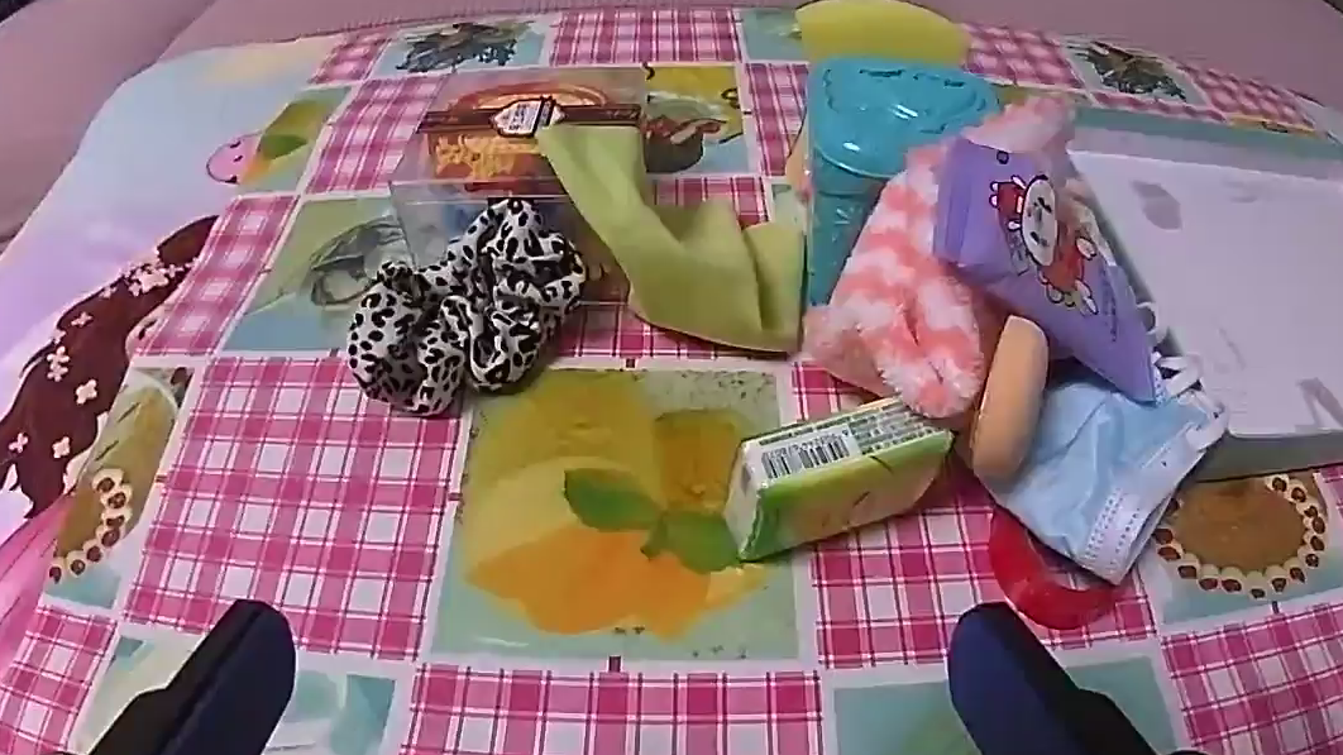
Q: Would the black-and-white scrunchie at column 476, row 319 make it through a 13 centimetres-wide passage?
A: Yes.
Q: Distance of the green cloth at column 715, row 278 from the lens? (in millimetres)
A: 275 millimetres.
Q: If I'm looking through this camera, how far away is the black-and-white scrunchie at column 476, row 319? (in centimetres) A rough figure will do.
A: 28 centimetres.
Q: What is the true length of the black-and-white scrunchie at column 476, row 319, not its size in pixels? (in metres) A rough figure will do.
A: 0.09 metres.
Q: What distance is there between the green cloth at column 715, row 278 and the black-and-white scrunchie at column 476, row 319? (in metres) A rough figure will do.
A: 0.09 metres.
